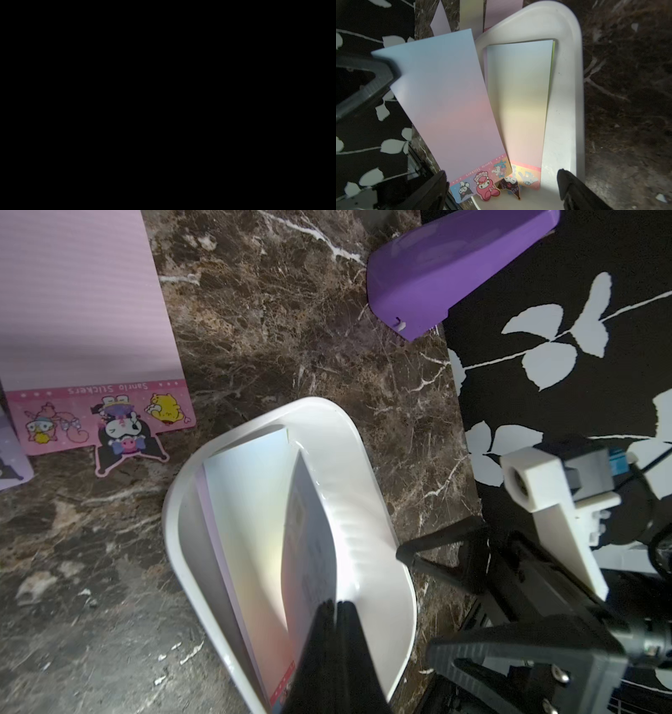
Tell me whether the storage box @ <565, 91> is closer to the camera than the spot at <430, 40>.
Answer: nope
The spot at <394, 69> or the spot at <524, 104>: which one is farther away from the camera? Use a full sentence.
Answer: Of the spot at <394, 69> and the spot at <524, 104>, the camera is farther from the spot at <524, 104>.
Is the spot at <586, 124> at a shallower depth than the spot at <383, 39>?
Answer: yep
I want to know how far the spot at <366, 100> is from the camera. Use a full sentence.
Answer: Seen from the camera, the spot at <366, 100> lies at a depth of 10.5 centimeters.
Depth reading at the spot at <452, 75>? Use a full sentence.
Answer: The camera's distance to the spot at <452, 75> comes out to 13.9 centimeters.
